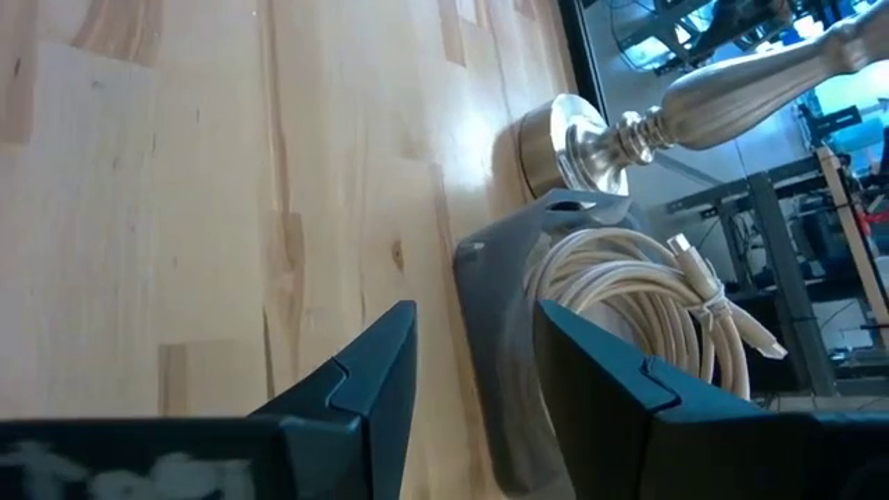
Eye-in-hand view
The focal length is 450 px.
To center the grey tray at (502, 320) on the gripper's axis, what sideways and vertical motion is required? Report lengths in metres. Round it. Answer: It's 0.03 m to the right and 0.08 m down in the gripper's frame.
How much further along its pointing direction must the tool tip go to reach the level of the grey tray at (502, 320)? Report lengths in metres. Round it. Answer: Around 0.15 m to go.
